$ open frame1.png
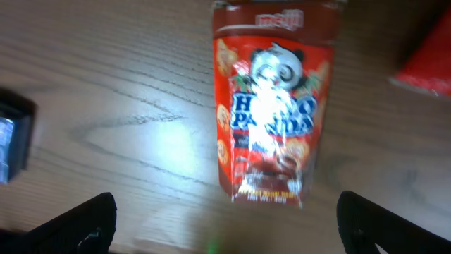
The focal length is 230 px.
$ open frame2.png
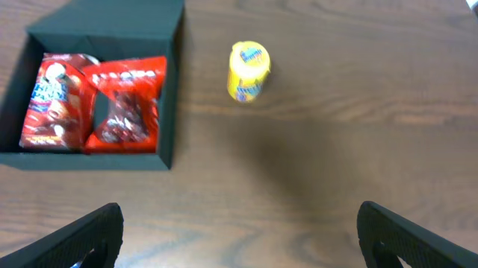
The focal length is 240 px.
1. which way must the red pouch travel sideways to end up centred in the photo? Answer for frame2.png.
Right
